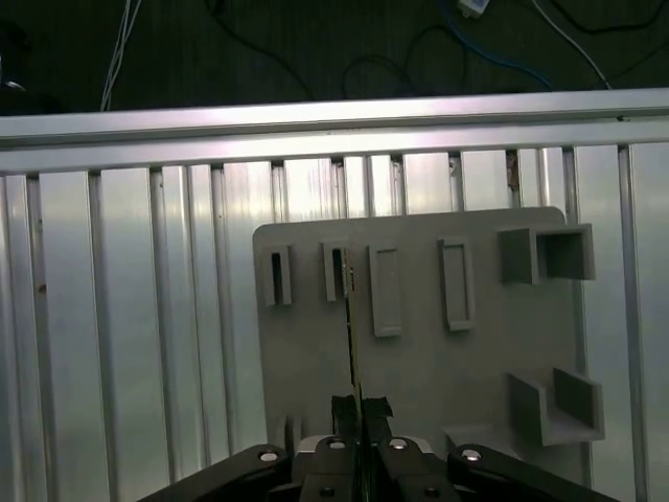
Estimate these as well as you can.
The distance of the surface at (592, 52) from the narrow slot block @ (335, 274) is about one thousand two hundred eighty-eight millimetres.
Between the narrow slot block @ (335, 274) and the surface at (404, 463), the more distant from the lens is the narrow slot block @ (335, 274).
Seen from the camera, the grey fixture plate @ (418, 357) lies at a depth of two hundred seventy-two millimetres.
